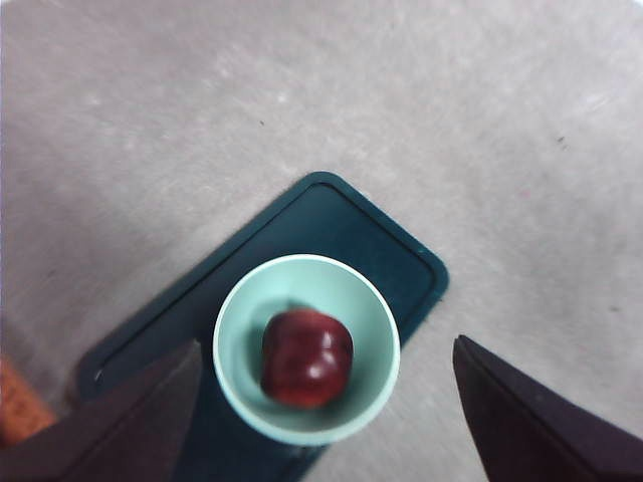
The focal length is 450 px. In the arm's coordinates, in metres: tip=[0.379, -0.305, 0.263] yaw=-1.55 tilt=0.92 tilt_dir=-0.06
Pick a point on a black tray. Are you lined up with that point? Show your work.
Black tray: pixel (319, 216)
Going straight down, the gripper lands at: (294, 459)
Error right in the picture ≈ 0.014 m
Error up in the picture ≈ 0.197 m
Picture right, in the arm's axes = (cos(yaw), sin(yaw)) = (cos(-1.55), sin(-1.55)) = (0.021, -1.000)
Picture up, in the arm's axes = (-sin(yaw), cos(yaw)) = (1.000, 0.021)
Move = error right * picture right + error up * picture up = 0.014 * (0.021, -1.000) + 0.197 * (1.000, 0.021) = (0.197, -0.010) m
Goal = tip + move = (0.379, -0.305) + (0.197, -0.010) = (0.576, -0.315) m
Distance to move = sqrt(0.197^2 + (-0.010)^2) = 0.197 m
Lined up (within 0.02 m)? 0.197 >= 0.02, so no
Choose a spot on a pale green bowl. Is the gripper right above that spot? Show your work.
Pale green bowl: pixel (319, 283)
Going straight down, the gripper lands at: (294, 459)
Error right in the picture ≈ 0.012 m
Error up in the picture ≈ 0.115 m
Picture right, in the arm's axes = (cos(yaw), sin(yaw)) = (cos(-1.55), sin(-1.55)) = (0.021, -1.000)
Picture up, in the arm's axes = (-sin(yaw), cos(yaw)) = (1.000, 0.021)
Move = error right * picture right + error up * picture up = 0.012 * (0.021, -1.000) + 0.115 * (1.000, 0.021) = (0.115, -0.010) m
Goal = tip + move = (0.379, -0.305) + (0.115, -0.010) = (0.494, -0.315) m
Distance to move = sqrt(0.115^2 + (-0.010)^2) = 0.115 m
Lined up (within 0.02 m)? 0.115 >= 0.02, so no
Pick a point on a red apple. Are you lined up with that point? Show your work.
Red apple: pixel (306, 343)
Going straight down, the gripper lands at: (294, 459)
Error right in the picture ≈ 0.002 m
Error up in the picture ≈ 0.061 m
Picture right, in the arm's axes = (cos(yaw), sin(yaw)) = (cos(-1.55), sin(-1.55)) = (0.021, -1.000)
Picture up, in the arm's axes = (-sin(yaw), cos(yaw)) = (1.000, 0.021)
Move = error right * picture right + error up * picture up = 0.002 * (0.021, -1.000) + 0.061 * (1.000, 0.021) = (0.061, -0.001) m
Goal = tip + move = (0.379, -0.305) + (0.061, -0.001) = (0.440, -0.306) m
Distance to move = sqrt(0.061^2 + (-0.001)^2) = 0.061 m
Lined up (within 0.02 m)? 0.061 >= 0.02, so no
